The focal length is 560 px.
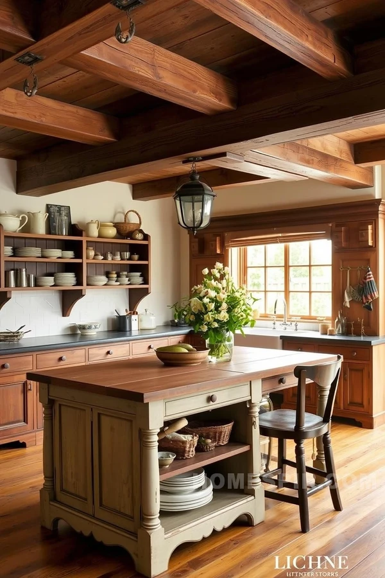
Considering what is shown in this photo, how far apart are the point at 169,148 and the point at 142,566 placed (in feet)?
9.12

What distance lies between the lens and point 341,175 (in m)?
5.18

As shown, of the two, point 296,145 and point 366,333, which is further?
point 366,333

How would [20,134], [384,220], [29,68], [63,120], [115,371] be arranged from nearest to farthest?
1. [29,68]
2. [115,371]
3. [63,120]
4. [20,134]
5. [384,220]

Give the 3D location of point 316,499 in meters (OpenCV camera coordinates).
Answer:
(0.83, 1.41, 3.76)

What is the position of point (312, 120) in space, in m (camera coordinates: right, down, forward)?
(0.73, -1.02, 3.39)

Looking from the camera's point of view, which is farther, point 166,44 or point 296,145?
point 296,145

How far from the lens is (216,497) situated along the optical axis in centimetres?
337

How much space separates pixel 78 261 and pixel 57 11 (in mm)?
3672

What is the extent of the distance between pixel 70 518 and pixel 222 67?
284cm

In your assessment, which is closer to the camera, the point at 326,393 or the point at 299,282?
the point at 326,393

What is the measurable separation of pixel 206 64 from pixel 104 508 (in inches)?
104

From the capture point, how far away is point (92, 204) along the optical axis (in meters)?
6.49

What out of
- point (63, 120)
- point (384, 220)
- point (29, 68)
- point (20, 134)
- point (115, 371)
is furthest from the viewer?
point (384, 220)

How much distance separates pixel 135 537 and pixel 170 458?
43 cm

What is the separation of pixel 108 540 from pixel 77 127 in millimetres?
2802

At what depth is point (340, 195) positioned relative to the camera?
605 cm

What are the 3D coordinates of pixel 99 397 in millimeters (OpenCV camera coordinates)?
(-506, 589, 3041)

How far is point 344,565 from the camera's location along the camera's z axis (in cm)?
286

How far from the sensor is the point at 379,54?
10.1 ft

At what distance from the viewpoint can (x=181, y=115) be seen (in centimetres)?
404

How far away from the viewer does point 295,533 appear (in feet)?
10.6

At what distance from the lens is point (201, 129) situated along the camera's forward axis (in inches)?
156
